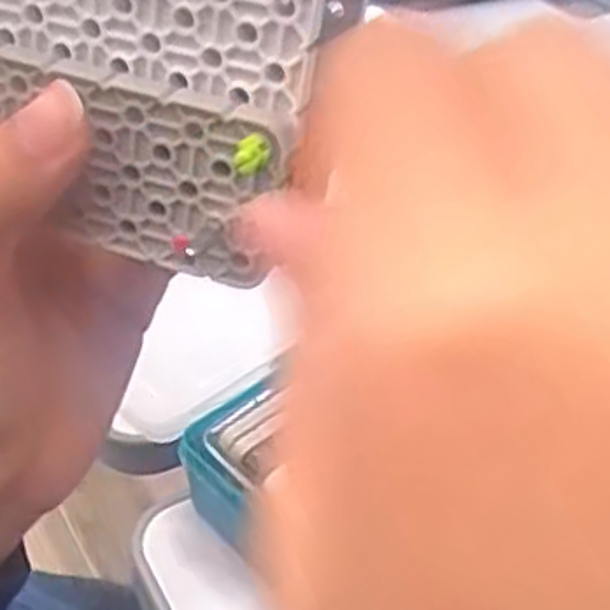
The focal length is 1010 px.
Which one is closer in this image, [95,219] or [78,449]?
[95,219]

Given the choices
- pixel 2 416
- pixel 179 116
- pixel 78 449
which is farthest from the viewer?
pixel 78 449

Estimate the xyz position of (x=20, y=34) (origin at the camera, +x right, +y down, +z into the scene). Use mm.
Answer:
(-56, -53, 196)

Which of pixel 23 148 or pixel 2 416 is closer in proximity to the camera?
pixel 23 148

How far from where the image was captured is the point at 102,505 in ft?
3.665

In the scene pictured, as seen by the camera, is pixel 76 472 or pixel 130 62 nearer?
pixel 130 62

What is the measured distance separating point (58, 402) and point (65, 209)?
0.058 meters

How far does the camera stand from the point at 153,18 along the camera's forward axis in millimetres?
186

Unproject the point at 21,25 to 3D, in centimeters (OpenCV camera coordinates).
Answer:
(-5.5, -5.5, 19.4)

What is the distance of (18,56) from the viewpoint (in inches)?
7.68

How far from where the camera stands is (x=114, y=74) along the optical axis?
19.3 centimetres

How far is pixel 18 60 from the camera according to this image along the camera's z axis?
19.4 centimetres

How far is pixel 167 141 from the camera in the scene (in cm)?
19.4

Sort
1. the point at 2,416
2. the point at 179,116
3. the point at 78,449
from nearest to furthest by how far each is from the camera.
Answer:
the point at 179,116
the point at 2,416
the point at 78,449

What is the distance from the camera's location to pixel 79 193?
0.658 ft

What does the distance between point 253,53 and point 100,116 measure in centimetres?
3.3

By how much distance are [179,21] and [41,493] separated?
0.131 metres

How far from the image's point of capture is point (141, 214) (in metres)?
0.204

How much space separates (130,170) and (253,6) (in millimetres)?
41

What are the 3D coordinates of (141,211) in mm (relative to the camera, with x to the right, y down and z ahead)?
(-33, -19, 204)

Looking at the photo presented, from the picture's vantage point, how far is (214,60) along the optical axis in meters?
0.189

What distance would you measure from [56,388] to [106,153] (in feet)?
0.221

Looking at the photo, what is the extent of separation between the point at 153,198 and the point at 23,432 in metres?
0.073
